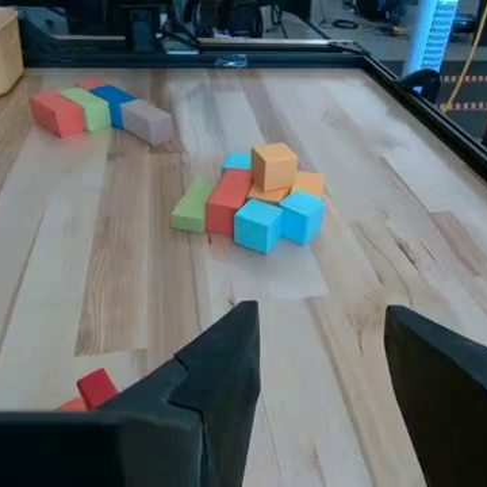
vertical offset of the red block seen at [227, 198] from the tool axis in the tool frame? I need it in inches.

1.3 down

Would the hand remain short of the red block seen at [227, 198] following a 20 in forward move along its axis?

no

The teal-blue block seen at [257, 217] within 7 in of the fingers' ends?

no

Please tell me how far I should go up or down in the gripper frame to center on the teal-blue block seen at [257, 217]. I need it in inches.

1.7 down

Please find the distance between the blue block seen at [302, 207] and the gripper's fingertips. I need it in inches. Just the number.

10.0

